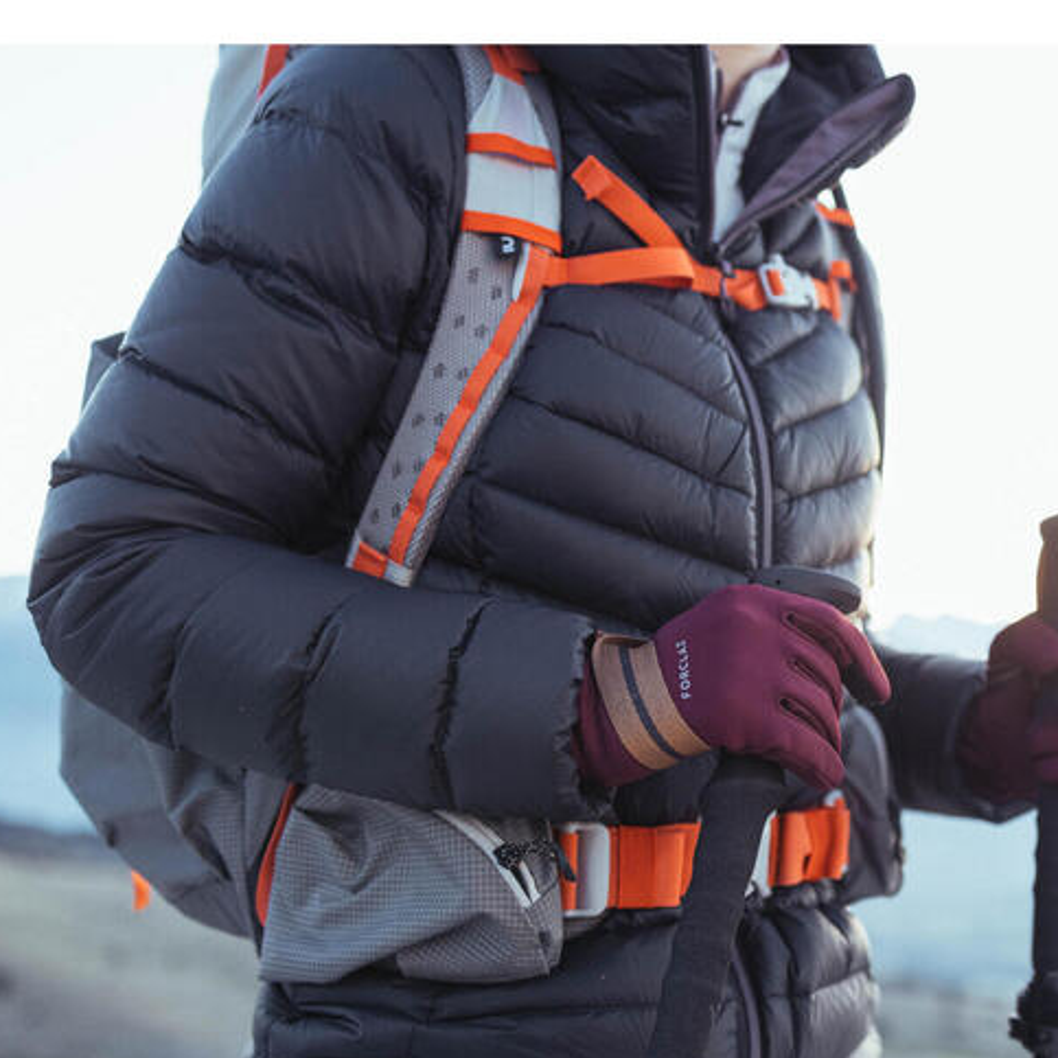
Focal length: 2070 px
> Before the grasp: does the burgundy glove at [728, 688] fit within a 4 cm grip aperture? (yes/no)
No
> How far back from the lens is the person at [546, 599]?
Maybe 119.6 cm.
